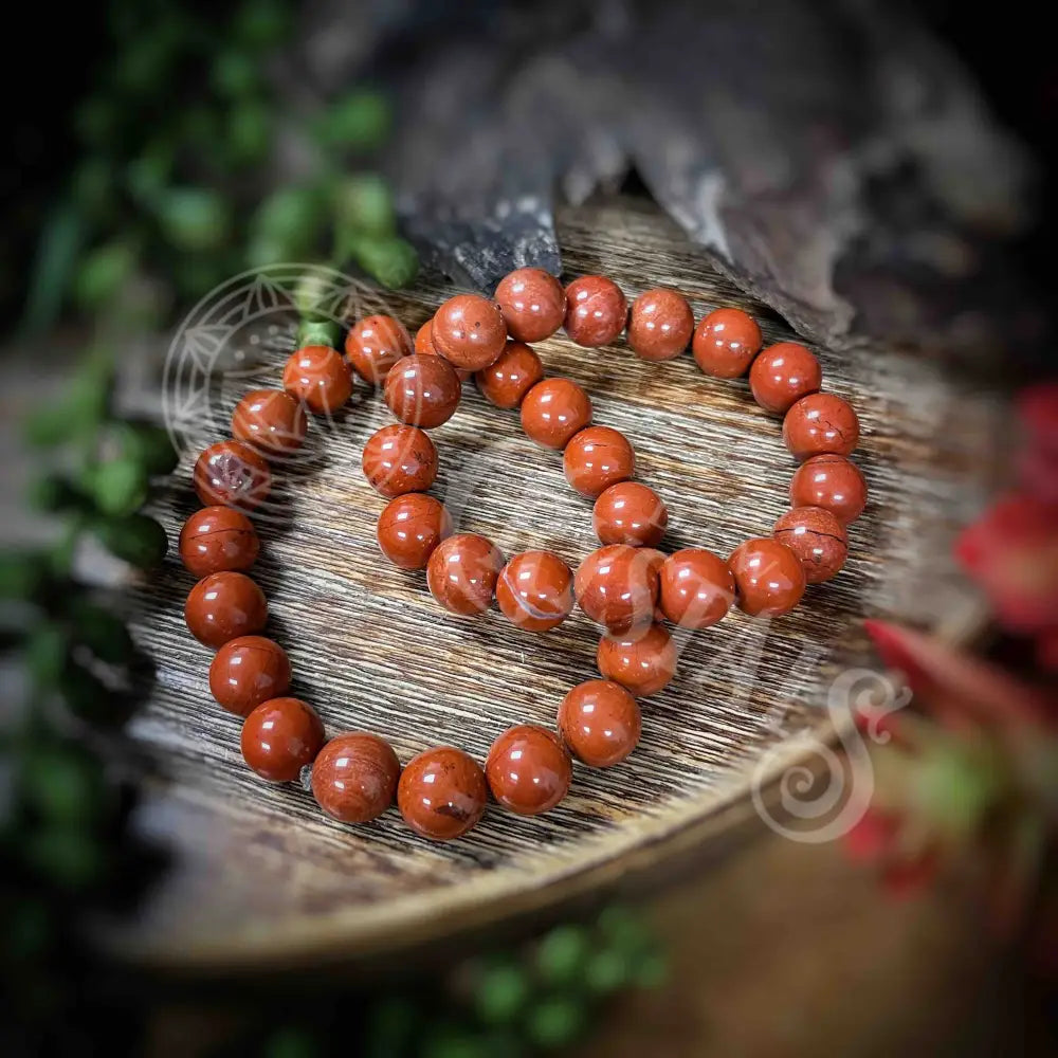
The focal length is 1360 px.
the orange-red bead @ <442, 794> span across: 0.4 inches.
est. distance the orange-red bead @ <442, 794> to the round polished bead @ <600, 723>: 0.7 inches.
